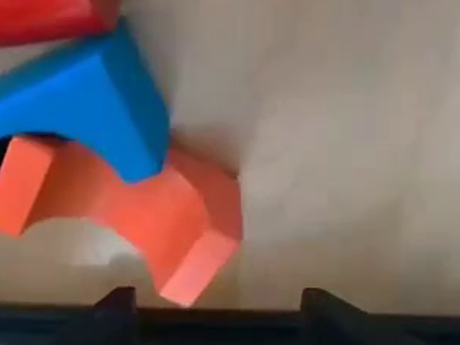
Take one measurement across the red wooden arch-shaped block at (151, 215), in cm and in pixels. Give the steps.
Real size: about 5.8 cm
Endpoints: (5, 158), (235, 248)
Apparent size = sqrt((235 - 5)^2 + (248 - 158)^2) = 247 px
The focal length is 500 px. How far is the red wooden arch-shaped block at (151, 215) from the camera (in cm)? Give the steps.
Depth = focal length * real size / apparent size = 500 * 5.8 / 247 = 11.7 cm
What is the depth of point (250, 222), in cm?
15.6
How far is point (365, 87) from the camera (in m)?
0.126
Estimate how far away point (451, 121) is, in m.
0.130
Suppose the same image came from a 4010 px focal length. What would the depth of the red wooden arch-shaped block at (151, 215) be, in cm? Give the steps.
Depth = focal length * real size / apparent size = 4010 * 5.8 / 247 = 94.2 cm
